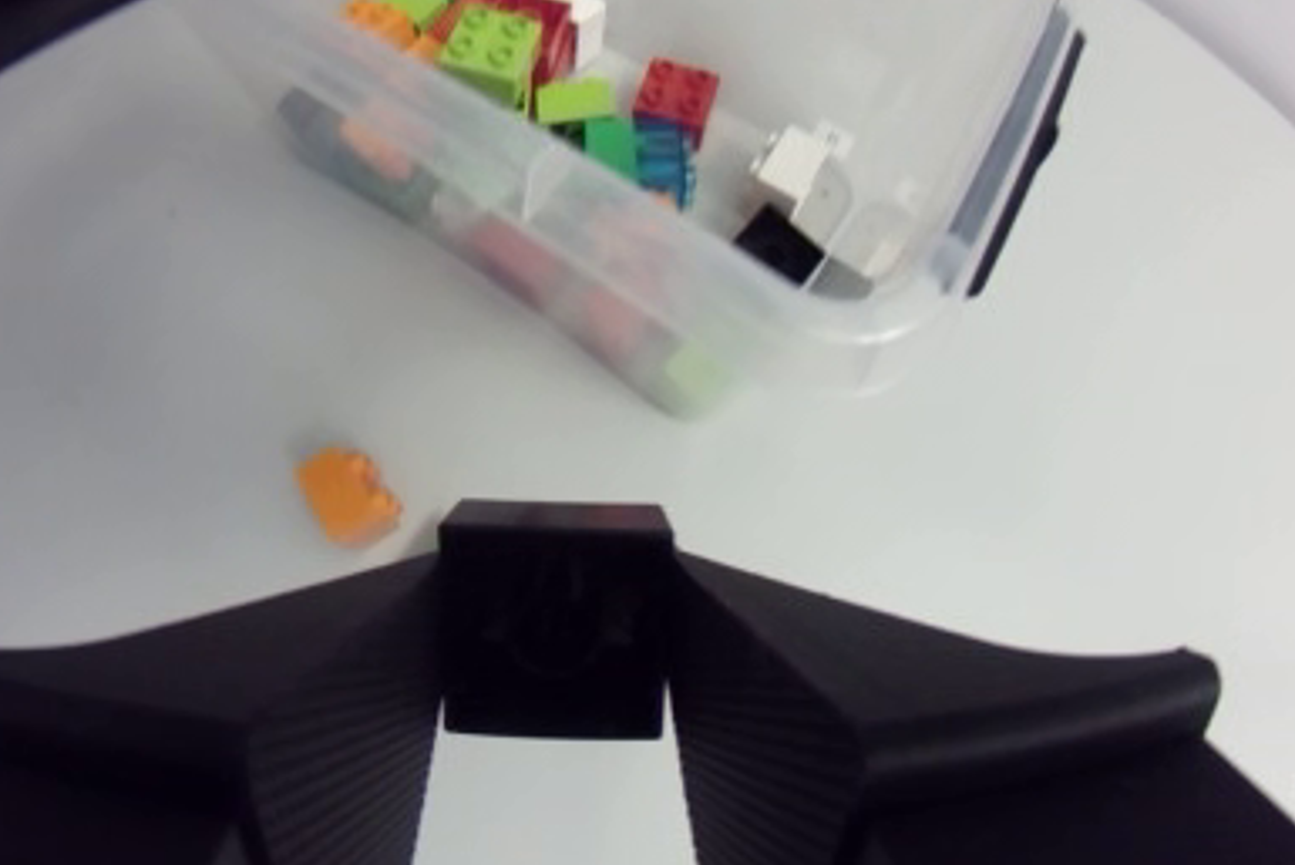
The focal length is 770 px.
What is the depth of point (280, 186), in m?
0.332
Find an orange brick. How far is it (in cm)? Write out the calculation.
Pixel: (351, 503)
Edges: (325, 448), (371, 538)
Span in pixels = sqrt((371 - 325)**2 + (538 - 448)**2) = 101 px
Physical span ~ 3.6 cm
Distance from the camera = focal length * physical span / span in pixels = 770 * 3.6 / 101 = 27.4 cm
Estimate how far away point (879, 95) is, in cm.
26.7
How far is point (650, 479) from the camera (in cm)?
28.5
